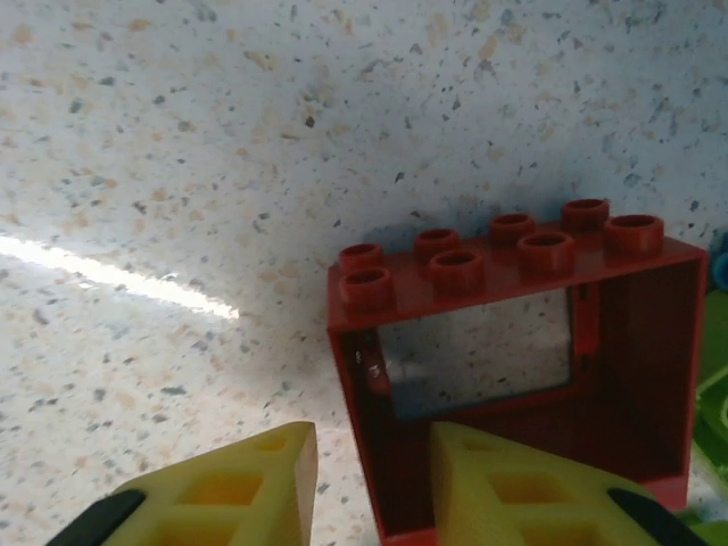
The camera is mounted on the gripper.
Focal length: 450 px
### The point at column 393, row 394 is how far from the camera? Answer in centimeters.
11.4 cm from the camera.

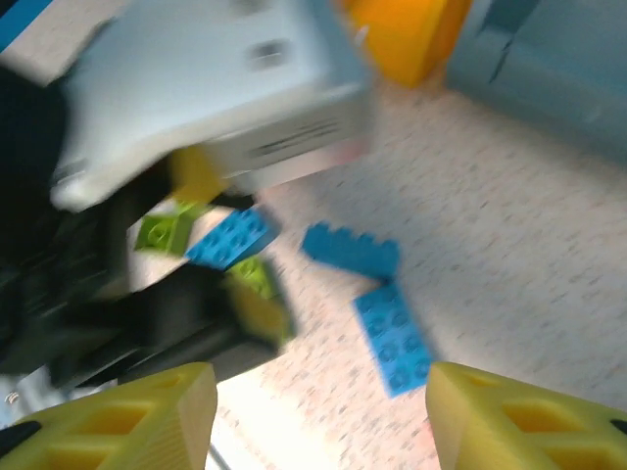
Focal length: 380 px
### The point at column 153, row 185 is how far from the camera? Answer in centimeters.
11.0 cm from the camera.

